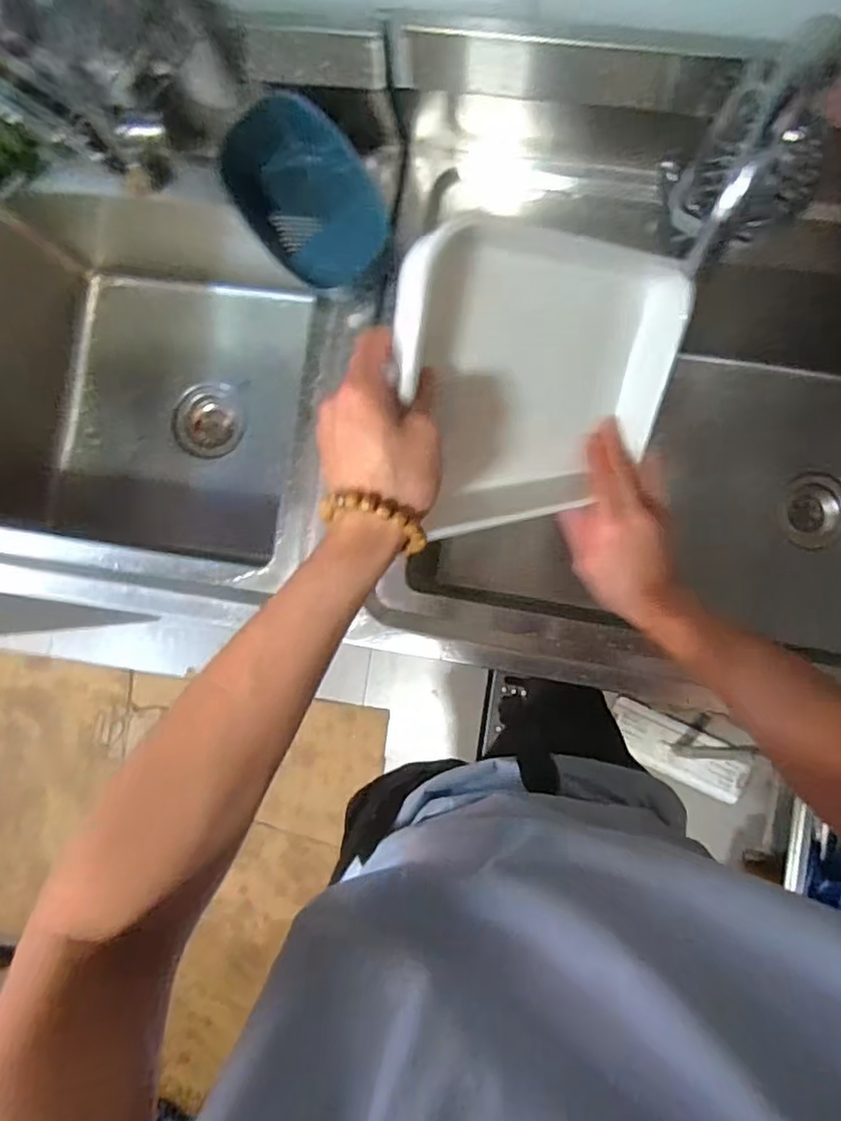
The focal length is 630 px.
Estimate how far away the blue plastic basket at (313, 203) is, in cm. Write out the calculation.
Opposite edges: (243, 113), (371, 275)
Real size ≈ 22.4 cm
Size in the image = √((371 − 243)² + (275 − 113)²) = 206 px
Depth = focal length × real size ÷ size in the image = 630 × 22.4 ÷ 206 = 68.5 cm
